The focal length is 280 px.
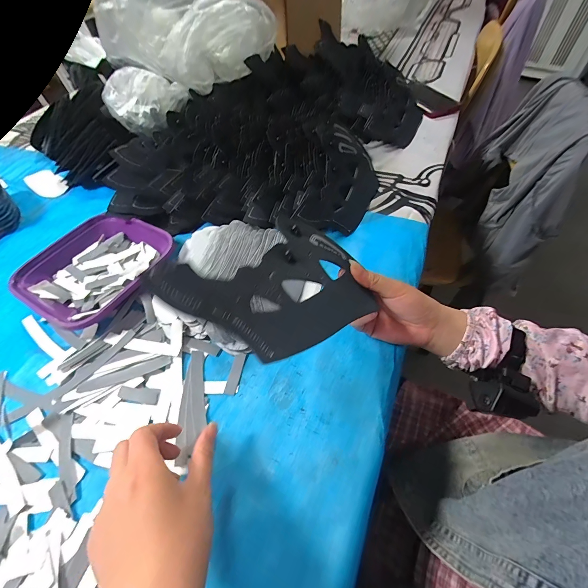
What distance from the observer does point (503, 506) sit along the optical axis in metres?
0.233

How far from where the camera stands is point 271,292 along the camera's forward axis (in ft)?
0.731

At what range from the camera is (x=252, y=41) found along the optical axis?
453 mm

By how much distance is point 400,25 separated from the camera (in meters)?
0.640

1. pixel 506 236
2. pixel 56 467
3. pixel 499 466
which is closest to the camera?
pixel 56 467

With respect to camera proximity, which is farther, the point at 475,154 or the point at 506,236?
the point at 475,154

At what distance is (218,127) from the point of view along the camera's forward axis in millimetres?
458

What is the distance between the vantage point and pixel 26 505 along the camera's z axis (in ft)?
0.867

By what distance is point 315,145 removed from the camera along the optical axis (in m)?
0.440

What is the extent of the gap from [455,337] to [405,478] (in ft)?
0.694

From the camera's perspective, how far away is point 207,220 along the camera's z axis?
0.405 m

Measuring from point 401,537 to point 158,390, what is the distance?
34.6 centimetres

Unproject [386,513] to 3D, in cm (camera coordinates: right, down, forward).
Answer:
(12.5, 29.6, 38.4)

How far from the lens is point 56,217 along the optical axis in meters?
0.503

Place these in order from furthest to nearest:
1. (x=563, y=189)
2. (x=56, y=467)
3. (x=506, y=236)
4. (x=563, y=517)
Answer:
(x=506, y=236), (x=563, y=189), (x=56, y=467), (x=563, y=517)

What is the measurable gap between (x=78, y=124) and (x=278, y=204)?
0.459 meters

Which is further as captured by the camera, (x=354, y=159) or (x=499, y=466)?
(x=354, y=159)

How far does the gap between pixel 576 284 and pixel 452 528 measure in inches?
50.19

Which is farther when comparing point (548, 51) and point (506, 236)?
point (548, 51)

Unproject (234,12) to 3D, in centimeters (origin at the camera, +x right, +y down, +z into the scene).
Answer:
(-8.7, -40.8, 41.3)

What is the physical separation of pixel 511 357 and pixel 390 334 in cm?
12.0

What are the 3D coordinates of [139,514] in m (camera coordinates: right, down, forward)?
(-0.101, 0.145, 0.187)

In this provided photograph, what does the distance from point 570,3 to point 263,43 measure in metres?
0.920
